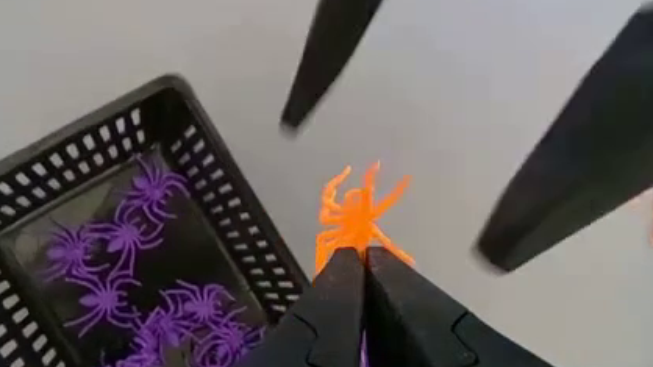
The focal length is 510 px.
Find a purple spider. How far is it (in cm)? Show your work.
Location: (157, 183)
Edge pixels: (146, 216), (165, 171)
Apparent size = sqrt((165 - 146)^2 + (216 - 171)^2) = 49 px
Physical size ≈ 2.3 cm
Depth = focal length * physical size / apparent size = 510 * 2.3 / 49 = 23.9 cm
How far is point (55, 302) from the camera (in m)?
0.227
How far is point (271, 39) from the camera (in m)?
0.270
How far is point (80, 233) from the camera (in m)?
0.234
